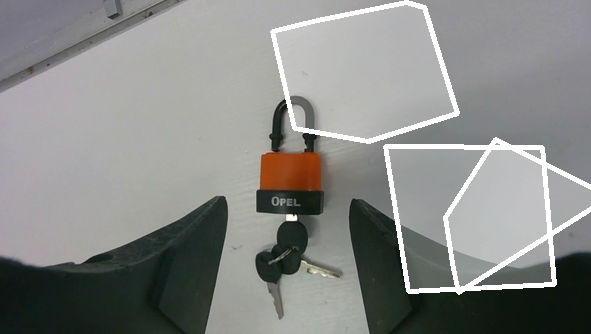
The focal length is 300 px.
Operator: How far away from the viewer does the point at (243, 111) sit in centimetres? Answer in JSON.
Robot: {"answer_cm": 23.5}
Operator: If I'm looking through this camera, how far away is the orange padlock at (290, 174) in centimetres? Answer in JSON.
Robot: {"answer_cm": 20.4}
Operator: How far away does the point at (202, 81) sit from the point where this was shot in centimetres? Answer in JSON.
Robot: {"answer_cm": 24.4}
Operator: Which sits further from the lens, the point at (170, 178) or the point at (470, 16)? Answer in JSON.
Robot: {"answer": "point at (170, 178)"}
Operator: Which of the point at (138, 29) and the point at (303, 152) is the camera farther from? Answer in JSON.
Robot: {"answer": "point at (138, 29)"}
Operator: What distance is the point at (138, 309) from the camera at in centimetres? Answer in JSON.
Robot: {"answer_cm": 6.3}
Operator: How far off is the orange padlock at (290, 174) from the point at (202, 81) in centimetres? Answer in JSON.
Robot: {"answer_cm": 11.1}
